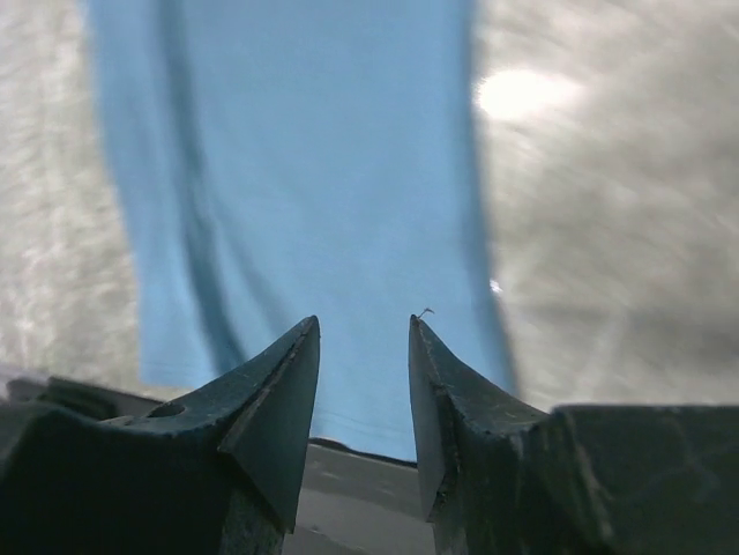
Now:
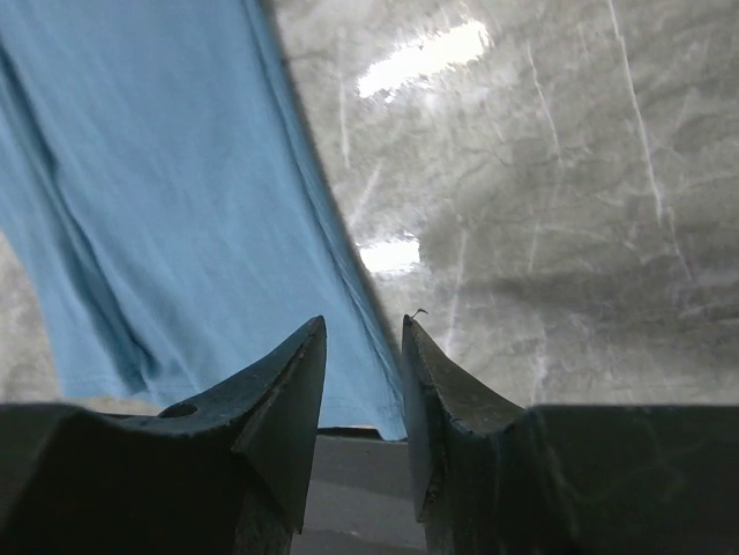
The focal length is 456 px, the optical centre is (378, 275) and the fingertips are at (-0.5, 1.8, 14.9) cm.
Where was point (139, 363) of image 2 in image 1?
[231, 363]
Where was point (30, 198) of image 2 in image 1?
[163, 190]
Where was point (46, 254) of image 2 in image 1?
[164, 245]
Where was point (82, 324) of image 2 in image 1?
[186, 316]
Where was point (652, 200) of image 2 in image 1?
out of view
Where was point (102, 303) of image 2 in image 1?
[209, 300]
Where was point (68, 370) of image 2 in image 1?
[154, 357]
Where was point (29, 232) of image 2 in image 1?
[152, 222]
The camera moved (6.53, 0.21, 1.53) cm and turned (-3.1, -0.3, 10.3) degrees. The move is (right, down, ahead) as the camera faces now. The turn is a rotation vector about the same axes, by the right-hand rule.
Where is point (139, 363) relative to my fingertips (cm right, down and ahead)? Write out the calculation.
Match in image 1: (231, 363)
Lens distortion: small
Without the rotation = (231, 363) rotated by (3.1, 0.3, -10.3) degrees = (251, 362)
Parallax in x = 251 - 139 = 112 px
Pixels from centre = 251 - 378 = -127 px
Depth = (focal length · move right - pixels from centre · move ahead) / parallax = (456 · 6.53 - (-127) · 1.53) / 112 = (2977.68 - (-194.31)) / 112 = 3171.99 / 112 = 28.3 cm
Right of the camera ≈ -15.0 cm
Down from the camera ≈ 5.5 cm
From the fingertips = (right, down, depth) - fingertips = (-15.0, 5.5, 28.3) - (-0.5, 1.8, 14.9) = (-14.5, 3.7, 13.4) cm
Is that point where the fingertips would close? no
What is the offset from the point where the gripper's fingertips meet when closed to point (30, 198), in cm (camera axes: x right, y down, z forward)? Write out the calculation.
Match in image 1: (163, 190)
Lens distortion: small
Without the rotation = (163, 190) rotated by (3.1, 0.3, -10.3) degrees = (150, 205)
Parallax in x = 150 - 30 = 120 px
Pixels from centre = 150 - 378 = -228 px
Depth = (focal length · move right - pixels from centre · move ahead) / parallax = (456 · 6.53 - (-228) · 1.53) / 120 = (2977.68 - (-348.84)) / 120 = 3326.52 / 120 = 27.7 cm
Right of the camera ≈ -21.4 cm
Down from the camera ≈ -4.8 cm
From the fingertips = (right, down, depth) - fingertips = (-21.4, -4.8, 27.7) - (-0.5, 1.8, 14.9) = (-20.9, -6.6, 12.8) cm
Is that point where the fingertips would close? no
